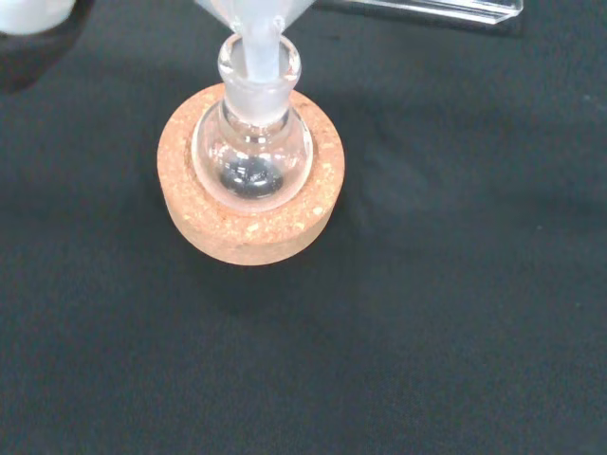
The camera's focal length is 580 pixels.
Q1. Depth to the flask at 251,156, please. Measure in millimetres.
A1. ~225 millimetres

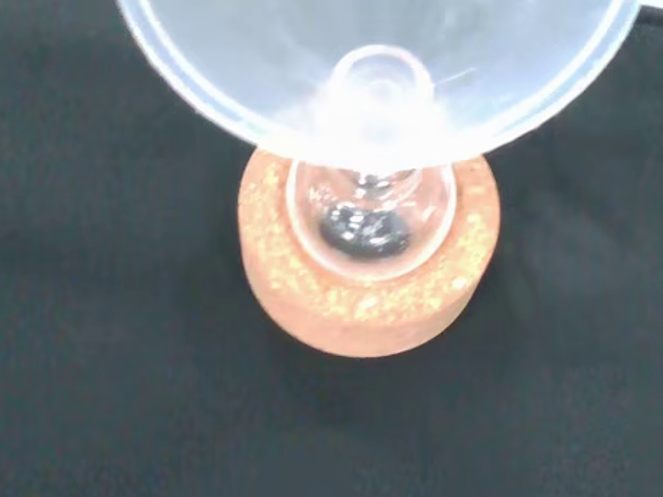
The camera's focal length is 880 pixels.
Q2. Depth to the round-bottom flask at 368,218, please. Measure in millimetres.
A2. ~248 millimetres

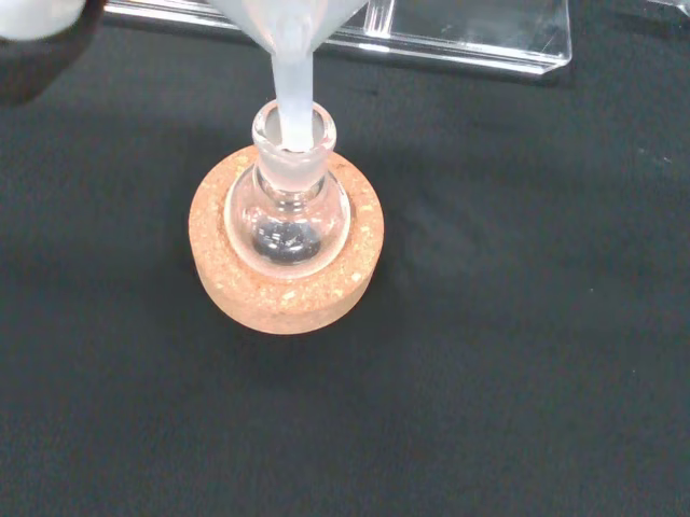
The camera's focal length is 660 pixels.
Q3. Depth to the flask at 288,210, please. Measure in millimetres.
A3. ~240 millimetres

